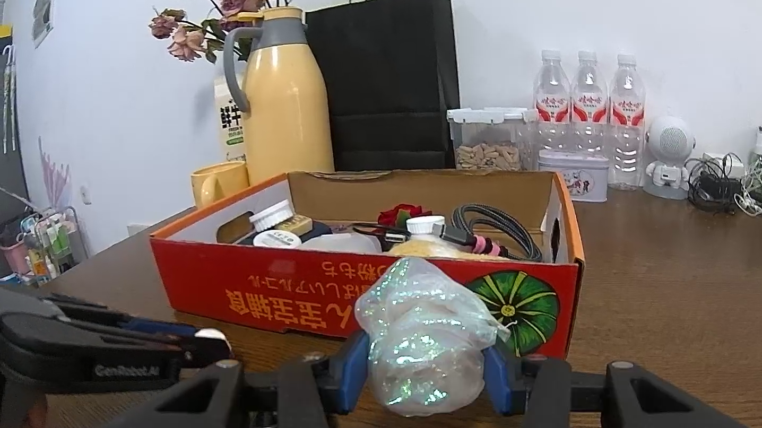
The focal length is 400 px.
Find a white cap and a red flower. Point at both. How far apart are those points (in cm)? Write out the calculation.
White cap: pixel (281, 211), depth ≈ 33.4 cm
Red flower: pixel (393, 218), depth ≈ 32.3 cm
Gap in the image plane ≈ 10.2 cm
Depth gap = 33.4 − 32.3 = 1.1 cm
Straight-line distance = √(gap in the image plane² + depth gap²) = √(10.2² + 1.1²) = 10.3 cm
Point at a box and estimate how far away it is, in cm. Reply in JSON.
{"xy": [260, 288], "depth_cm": 25.1}
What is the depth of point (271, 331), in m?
0.27
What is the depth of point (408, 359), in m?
0.12
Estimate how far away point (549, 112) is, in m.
0.58
